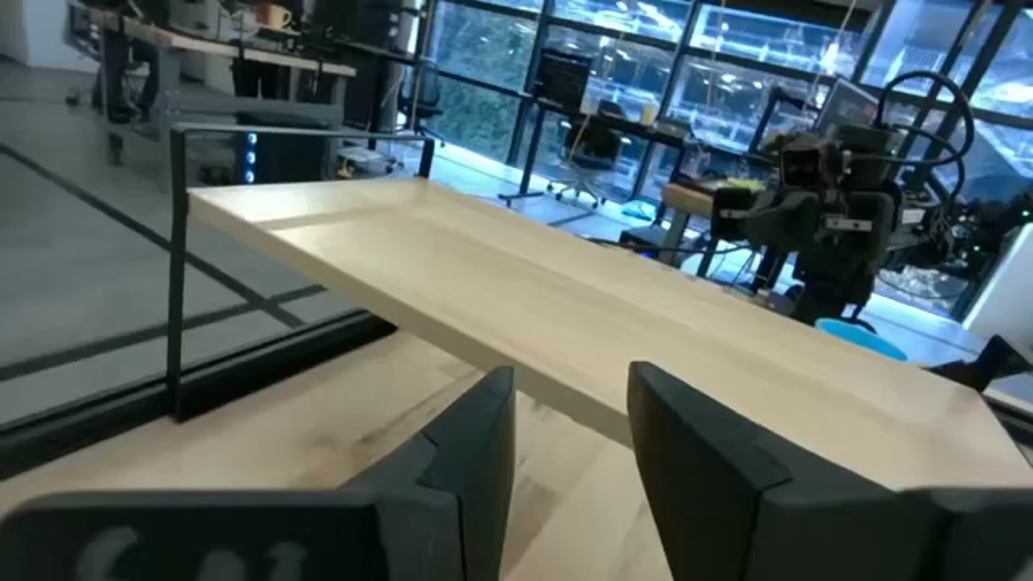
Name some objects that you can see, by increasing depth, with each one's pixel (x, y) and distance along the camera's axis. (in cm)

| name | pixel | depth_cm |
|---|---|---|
| office desk | [488, 286] | 25.6 |
| office desk | [171, 105] | 297.3 |
| black computer tower | [260, 157] | 323.6 |
| black computer monitor | [562, 78] | 416.6 |
| office desk | [620, 125] | 429.1 |
| black office chair | [593, 150] | 451.8 |
| black office chair | [425, 107] | 481.0 |

